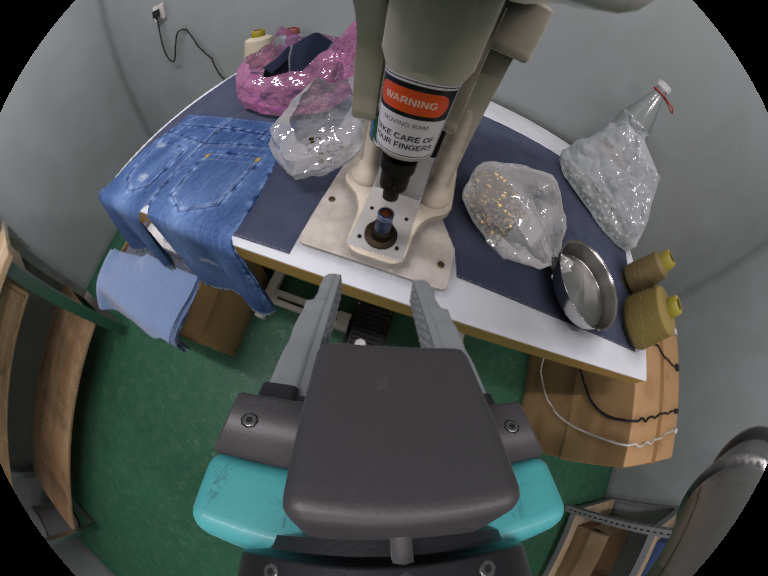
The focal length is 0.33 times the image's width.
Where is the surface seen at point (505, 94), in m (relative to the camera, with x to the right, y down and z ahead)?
(0.365, -0.582, 0.548)

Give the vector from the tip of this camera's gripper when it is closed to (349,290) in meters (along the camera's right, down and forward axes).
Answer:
(-0.036, 0.003, 0.129)

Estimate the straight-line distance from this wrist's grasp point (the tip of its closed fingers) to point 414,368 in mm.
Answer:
125

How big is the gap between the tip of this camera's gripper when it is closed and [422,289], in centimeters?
3.3

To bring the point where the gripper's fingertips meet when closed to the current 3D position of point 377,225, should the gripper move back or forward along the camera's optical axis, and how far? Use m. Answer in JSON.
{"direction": "forward", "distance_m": 0.091}

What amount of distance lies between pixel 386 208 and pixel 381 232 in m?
0.027

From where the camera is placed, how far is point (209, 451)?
723mm

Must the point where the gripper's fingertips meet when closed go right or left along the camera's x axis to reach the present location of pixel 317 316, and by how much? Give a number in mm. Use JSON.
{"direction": "left", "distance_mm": 26}

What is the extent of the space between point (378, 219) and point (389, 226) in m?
0.015

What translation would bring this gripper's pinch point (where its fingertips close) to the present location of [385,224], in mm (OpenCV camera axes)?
(7, -64, 84)

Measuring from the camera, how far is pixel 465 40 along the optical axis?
7.5 centimetres

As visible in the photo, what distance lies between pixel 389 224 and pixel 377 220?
0.013m

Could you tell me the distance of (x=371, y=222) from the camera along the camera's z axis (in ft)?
0.936

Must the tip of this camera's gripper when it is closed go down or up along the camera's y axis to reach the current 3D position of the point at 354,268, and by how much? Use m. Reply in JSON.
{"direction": "up", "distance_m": 0.023}

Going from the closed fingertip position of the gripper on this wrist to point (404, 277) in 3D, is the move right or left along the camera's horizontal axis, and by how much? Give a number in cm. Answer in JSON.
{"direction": "right", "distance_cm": 2.8}

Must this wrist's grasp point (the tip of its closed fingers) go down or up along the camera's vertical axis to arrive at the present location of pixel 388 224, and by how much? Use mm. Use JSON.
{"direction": "up", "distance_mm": 65}

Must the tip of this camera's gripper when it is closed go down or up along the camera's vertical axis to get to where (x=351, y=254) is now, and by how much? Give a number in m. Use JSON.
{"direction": "up", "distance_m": 0.038}

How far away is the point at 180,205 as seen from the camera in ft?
0.923

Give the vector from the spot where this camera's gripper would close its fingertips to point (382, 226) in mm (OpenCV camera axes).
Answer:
(3, -63, 87)

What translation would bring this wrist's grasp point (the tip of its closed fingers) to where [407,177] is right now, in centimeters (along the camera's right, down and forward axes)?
(2.4, -8.7, 1.8)
